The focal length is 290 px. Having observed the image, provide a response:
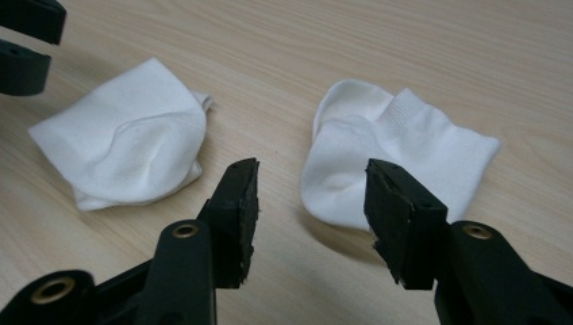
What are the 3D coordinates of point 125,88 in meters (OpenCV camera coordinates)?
(-0.097, -0.044, 0.176)

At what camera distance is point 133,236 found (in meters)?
0.144

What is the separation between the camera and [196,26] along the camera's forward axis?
246 millimetres

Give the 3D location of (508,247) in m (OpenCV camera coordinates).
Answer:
(0.047, 0.018, 0.061)

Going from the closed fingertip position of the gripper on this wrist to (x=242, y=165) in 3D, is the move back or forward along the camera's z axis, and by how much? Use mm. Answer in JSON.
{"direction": "back", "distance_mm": 20}

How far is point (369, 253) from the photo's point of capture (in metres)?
0.142

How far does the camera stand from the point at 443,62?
22.7cm

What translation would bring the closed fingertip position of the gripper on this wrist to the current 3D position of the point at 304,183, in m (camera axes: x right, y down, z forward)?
(0.000, 0.004, 0.031)

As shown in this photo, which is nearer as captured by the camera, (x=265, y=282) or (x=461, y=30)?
(x=265, y=282)

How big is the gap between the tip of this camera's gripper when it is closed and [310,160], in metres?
0.030

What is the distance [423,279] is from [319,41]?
0.209m

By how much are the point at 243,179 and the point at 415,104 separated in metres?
0.117

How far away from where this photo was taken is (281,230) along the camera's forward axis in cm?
14.7

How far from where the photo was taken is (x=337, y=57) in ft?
0.746

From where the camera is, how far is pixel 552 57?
235 mm

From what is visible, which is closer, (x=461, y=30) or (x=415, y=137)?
(x=415, y=137)

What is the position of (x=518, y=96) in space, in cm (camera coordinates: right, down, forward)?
(16.6, -4.7, 20.8)

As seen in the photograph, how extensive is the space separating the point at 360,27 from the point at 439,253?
0.229 meters

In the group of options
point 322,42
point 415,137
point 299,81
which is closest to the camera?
point 415,137

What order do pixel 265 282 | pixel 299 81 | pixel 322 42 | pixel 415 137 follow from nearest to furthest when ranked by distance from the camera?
pixel 265 282
pixel 415 137
pixel 299 81
pixel 322 42

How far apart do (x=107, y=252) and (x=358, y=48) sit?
219mm

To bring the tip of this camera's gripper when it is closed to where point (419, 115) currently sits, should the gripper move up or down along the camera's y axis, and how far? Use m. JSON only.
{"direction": "up", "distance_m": 0.031}

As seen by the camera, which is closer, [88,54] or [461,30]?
[88,54]

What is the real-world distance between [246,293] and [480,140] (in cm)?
14.0

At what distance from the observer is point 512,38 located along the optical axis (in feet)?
0.817

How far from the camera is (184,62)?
21.9cm

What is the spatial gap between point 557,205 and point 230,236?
0.184m
